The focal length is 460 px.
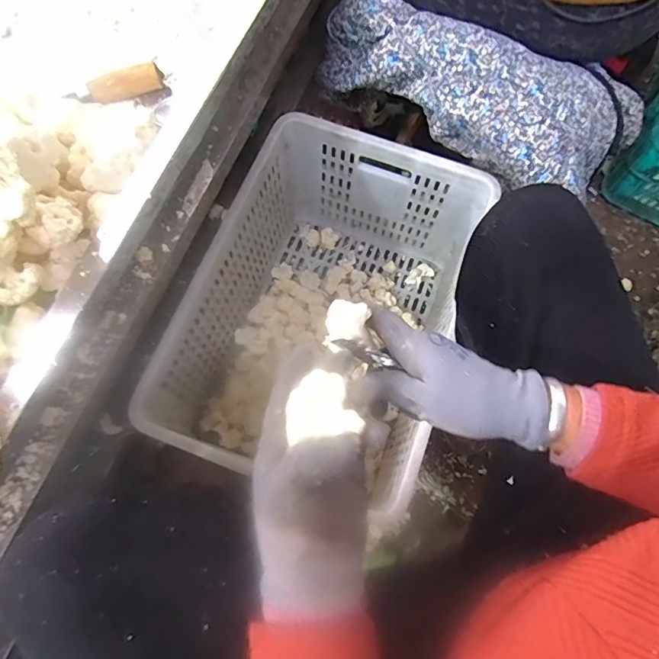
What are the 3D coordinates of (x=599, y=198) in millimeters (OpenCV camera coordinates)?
(566, -274, 973)

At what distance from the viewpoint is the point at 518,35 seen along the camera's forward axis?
614 millimetres

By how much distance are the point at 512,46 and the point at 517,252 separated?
350 millimetres

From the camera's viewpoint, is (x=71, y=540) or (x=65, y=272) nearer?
(x=71, y=540)

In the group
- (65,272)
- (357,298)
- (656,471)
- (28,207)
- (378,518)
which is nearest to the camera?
(656,471)

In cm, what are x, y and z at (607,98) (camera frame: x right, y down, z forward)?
(36.7, -30.6, 61.2)

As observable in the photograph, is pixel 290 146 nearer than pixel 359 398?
No

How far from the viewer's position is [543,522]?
1.261 feet

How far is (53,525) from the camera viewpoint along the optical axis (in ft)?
1.043

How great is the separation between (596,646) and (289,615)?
6.36 inches

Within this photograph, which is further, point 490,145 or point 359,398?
point 490,145

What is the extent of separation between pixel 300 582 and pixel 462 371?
16.9 cm

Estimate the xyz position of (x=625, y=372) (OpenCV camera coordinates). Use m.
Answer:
(0.240, 0.035, 0.375)

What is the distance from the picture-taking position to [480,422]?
315mm

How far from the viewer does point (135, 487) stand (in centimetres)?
75.6

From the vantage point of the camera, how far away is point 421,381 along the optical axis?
1.079ft

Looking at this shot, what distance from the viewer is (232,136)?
583 millimetres

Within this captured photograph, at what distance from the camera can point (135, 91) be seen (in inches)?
22.81

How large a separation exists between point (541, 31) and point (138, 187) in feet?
1.783

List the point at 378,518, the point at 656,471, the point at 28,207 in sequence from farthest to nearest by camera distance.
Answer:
1. the point at 378,518
2. the point at 28,207
3. the point at 656,471

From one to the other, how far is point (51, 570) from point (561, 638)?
0.970 feet

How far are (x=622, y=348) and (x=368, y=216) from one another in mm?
565

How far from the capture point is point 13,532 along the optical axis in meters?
0.411
